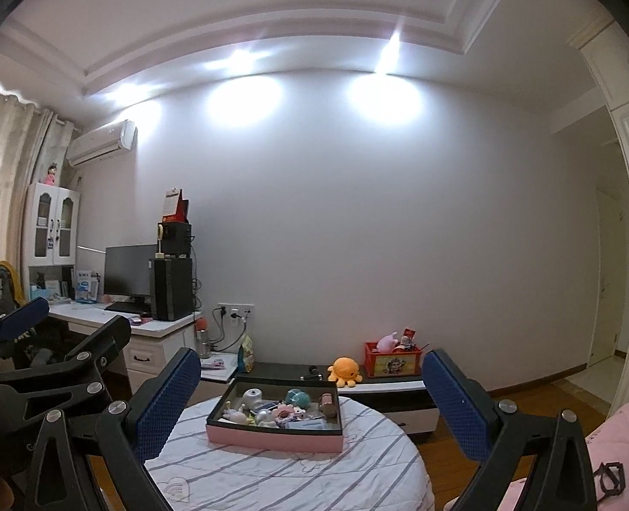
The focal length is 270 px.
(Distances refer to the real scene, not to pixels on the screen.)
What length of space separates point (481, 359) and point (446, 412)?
6.897 ft

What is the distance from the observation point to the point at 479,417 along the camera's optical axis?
65mm

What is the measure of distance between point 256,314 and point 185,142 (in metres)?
1.403

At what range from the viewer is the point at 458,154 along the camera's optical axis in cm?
169.7

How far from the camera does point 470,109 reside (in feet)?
5.596

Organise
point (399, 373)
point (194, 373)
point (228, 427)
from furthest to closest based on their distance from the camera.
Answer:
point (399, 373) → point (228, 427) → point (194, 373)

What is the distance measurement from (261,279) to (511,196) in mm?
2041

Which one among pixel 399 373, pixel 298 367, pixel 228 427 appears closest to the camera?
pixel 228 427

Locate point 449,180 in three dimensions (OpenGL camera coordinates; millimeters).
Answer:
(970, 552, -1691)

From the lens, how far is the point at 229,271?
1.690m

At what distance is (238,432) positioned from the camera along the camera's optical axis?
0.426 metres

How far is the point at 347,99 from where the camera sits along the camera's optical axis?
5.661 ft

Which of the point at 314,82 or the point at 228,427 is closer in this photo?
the point at 228,427

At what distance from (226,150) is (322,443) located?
1.838m

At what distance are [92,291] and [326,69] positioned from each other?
8.683 ft

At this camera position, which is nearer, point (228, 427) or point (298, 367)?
point (228, 427)

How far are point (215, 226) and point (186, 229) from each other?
8.43 inches

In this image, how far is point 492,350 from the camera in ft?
5.376

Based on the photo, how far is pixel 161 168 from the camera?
68.47 inches

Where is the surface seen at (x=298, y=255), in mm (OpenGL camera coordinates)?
(-99, -1, -1686)

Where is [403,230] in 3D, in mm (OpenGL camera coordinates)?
(582, 171, -1684)

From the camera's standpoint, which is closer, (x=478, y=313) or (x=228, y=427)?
(x=228, y=427)

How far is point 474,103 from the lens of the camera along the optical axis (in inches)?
67.17
